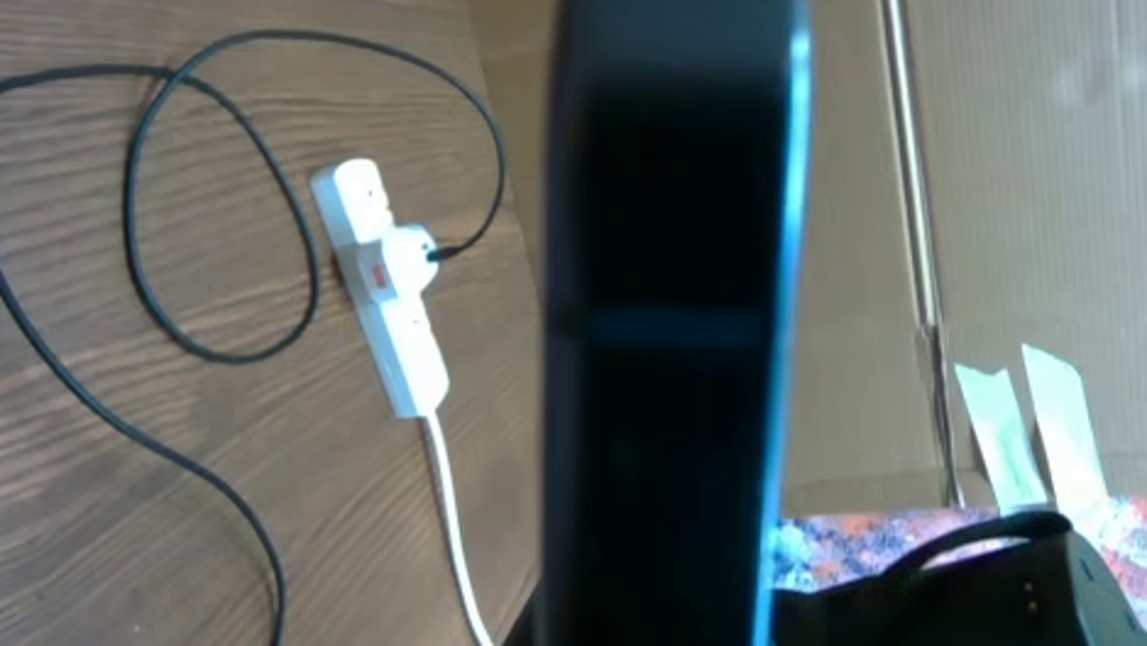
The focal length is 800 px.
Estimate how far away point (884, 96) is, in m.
0.803
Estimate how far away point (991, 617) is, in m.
0.192
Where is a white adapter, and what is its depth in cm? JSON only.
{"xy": [385, 248], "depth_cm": 57.5}
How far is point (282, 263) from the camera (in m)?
0.540
